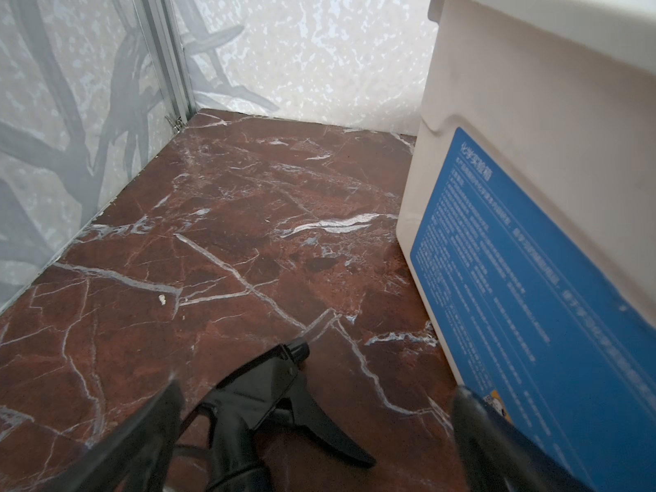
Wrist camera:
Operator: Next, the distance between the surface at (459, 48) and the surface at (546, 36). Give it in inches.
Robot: 2.0 in
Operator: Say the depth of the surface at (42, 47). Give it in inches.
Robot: 9.2 in
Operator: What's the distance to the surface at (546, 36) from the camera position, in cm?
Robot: 9.7 cm
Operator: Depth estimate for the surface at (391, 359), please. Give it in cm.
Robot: 18.4 cm
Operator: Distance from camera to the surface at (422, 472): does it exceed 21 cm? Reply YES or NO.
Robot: NO
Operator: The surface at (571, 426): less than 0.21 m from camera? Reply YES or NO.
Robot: YES
